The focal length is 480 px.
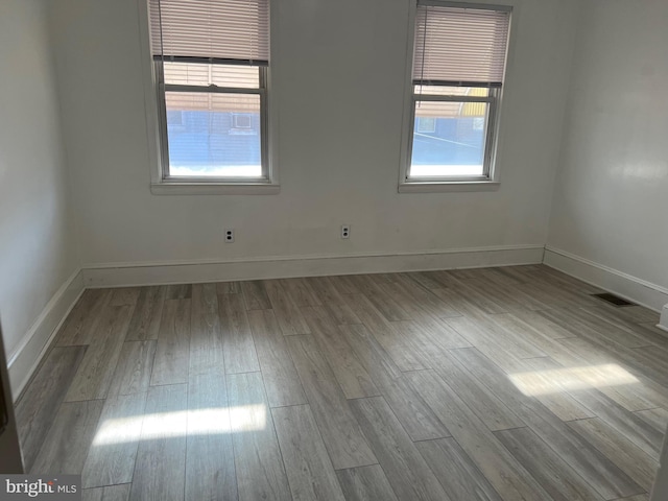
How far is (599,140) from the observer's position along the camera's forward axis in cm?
410

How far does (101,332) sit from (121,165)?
132 centimetres

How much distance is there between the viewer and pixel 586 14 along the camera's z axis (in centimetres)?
415

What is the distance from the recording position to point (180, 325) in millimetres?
3219

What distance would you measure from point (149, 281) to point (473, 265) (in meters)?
2.92

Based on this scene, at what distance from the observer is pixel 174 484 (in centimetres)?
182

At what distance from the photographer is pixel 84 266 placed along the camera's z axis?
12.4 ft

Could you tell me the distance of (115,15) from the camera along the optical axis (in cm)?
340

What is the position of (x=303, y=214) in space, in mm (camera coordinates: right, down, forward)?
(-263, -308, 4125)

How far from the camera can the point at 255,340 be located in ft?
9.92

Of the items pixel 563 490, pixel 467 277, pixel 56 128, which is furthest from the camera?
pixel 467 277

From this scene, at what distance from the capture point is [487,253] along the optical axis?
15.2 ft

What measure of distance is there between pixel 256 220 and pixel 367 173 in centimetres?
104

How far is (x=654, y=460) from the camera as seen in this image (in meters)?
2.01

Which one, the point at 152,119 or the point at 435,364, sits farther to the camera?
the point at 152,119

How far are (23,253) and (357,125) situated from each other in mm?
2587

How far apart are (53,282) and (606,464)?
10.6ft

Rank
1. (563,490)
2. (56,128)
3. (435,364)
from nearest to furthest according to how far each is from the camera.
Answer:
1. (563,490)
2. (435,364)
3. (56,128)

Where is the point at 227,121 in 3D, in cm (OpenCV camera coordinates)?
(-85, -102, 381)

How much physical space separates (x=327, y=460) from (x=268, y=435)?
30 cm

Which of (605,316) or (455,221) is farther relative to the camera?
(455,221)

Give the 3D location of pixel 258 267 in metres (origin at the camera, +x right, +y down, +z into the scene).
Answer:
(-0.65, 0.15, 4.12)

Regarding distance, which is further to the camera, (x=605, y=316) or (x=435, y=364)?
(x=605, y=316)
